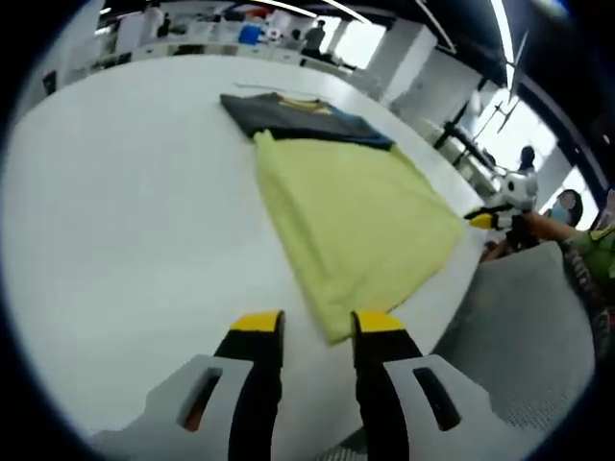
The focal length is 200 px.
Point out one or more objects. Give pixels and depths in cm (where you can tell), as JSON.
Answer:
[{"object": "thin pale strip", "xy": [274, 89]}, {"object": "wide yellow panel", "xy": [356, 212], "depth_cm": 22.1}, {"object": "white table", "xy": [125, 212]}]

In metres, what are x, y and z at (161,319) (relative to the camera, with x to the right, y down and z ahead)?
(-0.096, 0.059, 0.091)

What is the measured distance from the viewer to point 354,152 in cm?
31.9

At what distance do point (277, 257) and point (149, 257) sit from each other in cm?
10.1

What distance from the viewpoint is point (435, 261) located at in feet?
0.746

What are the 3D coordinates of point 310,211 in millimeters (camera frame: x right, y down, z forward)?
(-4, -13, 193)

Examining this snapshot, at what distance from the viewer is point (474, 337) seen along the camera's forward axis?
0.517 feet

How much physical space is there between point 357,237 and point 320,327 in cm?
9.7

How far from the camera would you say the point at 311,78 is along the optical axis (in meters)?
0.708

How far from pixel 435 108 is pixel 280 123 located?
4.988 metres

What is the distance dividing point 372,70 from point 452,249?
15.855 ft

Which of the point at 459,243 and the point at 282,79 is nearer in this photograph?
the point at 459,243

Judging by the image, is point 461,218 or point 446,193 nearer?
point 461,218

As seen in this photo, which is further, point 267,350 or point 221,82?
point 221,82

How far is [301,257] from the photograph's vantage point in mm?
162

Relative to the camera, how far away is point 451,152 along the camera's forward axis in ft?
5.636

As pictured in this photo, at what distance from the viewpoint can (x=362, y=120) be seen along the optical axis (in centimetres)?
44.2

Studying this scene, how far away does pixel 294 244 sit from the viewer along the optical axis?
167 mm
